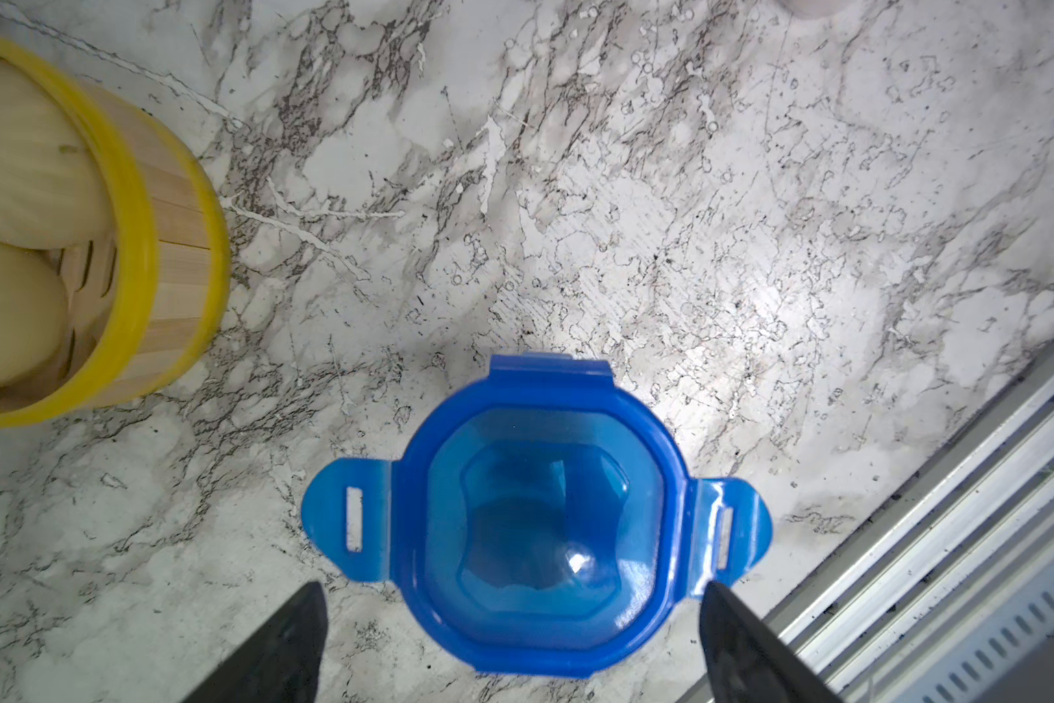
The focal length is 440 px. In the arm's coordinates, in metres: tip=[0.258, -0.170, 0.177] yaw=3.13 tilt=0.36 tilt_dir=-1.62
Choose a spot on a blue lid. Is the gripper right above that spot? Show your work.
Blue lid: at (542, 529)
Going straight down, the gripper lands at: (501, 552)
Error right in the image ≈ 0.011 m
Error up in the image ≈ 0.006 m
Image right, in the arm's axes = (cos(yaw), sin(yaw)) = (cos(3.13), sin(3.13)) = (-1.000, 0.012)
Image up, in the arm's axes = (-sin(yaw), cos(yaw)) = (-0.012, -1.000)
Move = error right * image right + error up * image up = 0.011 * (-1.000, 0.012) + 0.006 * (-0.012, -1.000) = (-0.011, -0.006) m
New position = tip + move = (0.258, -0.170) + (-0.011, -0.006) = (0.247, -0.176) m
Distance to move = sqrt((-0.011)^2 + (-0.006)^2) = 0.013 m
Lined up (within 0.02 m)? 0.013 < 0.02, so yes
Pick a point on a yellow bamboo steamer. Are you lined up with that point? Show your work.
Yellow bamboo steamer: at (145, 280)
Going straight down, the gripper lands at: (501, 552)
Error right in the image ≈ -0.157 m
Error up in the image ≈ 0.072 m
Image right, in the arm's axes = (cos(yaw), sin(yaw)) = (cos(3.13), sin(3.13)) = (-1.000, 0.012)
Image up, in the arm's axes = (-sin(yaw), cos(yaw)) = (-0.012, -1.000)
Move = error right * image right + error up * image up = -0.157 * (-1.000, 0.012) + 0.072 * (-0.012, -1.000) = (0.156, -0.074) m
New position = tip + move = (0.258, -0.170) + (0.156, -0.074) = (0.414, -0.244) m
Distance to move = sqrt(0.156^2 + (-0.074)^2) = 0.173 m
Lined up (within 0.02 m)? 0.173 >= 0.02, so no
